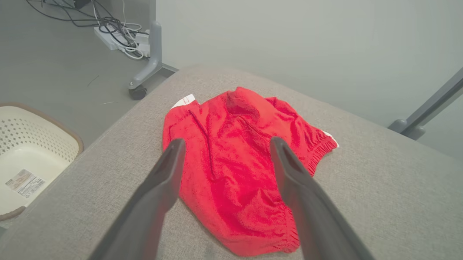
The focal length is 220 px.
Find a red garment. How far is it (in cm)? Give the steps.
Position in the image: (239, 167)
Opposite edges: (212, 233), (264, 97)
Apparent span = √((264 − 212)² + (233 − 97)²) = 146 px
Actual span ≈ 17.2 cm
Depth = focal length × actual span / apparent span = 220 × 17.2 / 146 = 25.9 cm
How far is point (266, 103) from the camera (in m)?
0.289
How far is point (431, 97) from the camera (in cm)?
65.7
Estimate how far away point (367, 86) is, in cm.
70.0
